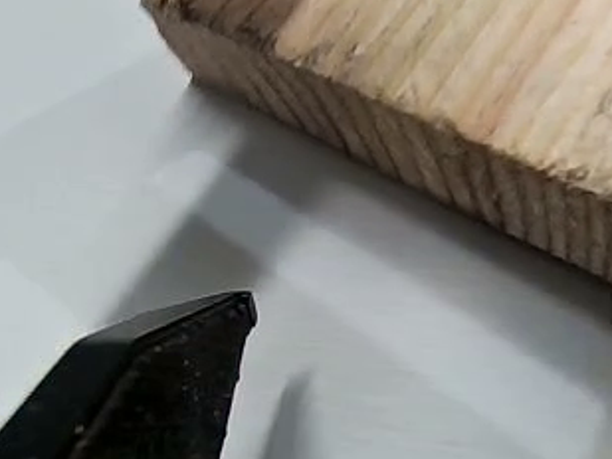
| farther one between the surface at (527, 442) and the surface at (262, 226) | The surface at (262, 226) |
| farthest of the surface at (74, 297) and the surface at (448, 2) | The surface at (74, 297) |
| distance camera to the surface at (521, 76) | 88 mm |
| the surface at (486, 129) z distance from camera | 86 mm |
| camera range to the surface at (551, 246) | 99 mm |
